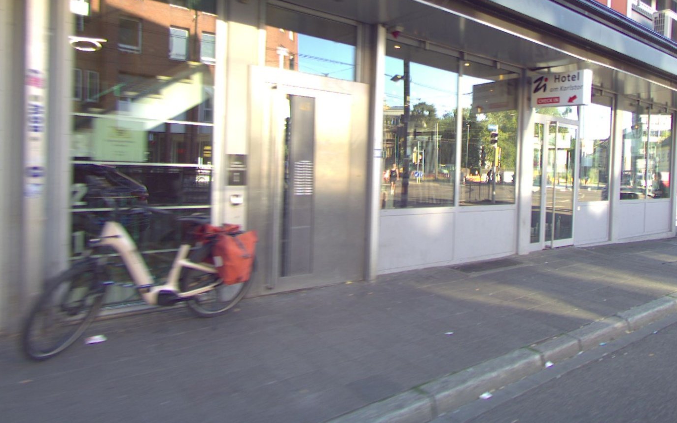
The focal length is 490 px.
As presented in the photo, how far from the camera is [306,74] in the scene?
5205 millimetres

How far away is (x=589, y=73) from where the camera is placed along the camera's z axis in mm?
7790

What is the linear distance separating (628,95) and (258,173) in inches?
337

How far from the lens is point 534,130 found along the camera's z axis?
25.5 ft

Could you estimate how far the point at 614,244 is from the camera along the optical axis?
914 centimetres

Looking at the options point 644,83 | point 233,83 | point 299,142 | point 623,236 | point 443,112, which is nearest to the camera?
point 233,83

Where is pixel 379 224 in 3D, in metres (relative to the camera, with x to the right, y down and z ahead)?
(0.52, 0.16, 6.13)

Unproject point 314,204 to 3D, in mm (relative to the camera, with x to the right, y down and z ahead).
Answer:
(-262, -81, 5419)

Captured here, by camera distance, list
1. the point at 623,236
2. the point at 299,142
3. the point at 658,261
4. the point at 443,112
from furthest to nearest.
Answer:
the point at 443,112
the point at 623,236
the point at 658,261
the point at 299,142

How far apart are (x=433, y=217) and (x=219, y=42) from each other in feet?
11.6

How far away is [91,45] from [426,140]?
6.34 meters

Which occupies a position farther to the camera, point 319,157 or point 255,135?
point 319,157

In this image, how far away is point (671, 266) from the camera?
7164mm

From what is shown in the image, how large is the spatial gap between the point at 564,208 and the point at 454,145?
318 centimetres

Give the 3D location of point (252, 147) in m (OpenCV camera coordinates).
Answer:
(-0.86, -0.62, 4.99)

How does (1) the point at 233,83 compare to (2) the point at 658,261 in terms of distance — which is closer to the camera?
(1) the point at 233,83

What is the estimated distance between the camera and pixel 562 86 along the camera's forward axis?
7166 millimetres

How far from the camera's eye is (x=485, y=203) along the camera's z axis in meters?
7.29

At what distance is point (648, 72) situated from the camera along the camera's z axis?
26.4ft

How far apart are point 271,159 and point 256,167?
22cm

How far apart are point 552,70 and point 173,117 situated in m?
5.69

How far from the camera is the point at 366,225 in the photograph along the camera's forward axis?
5.88m

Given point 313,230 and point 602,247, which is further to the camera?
point 602,247
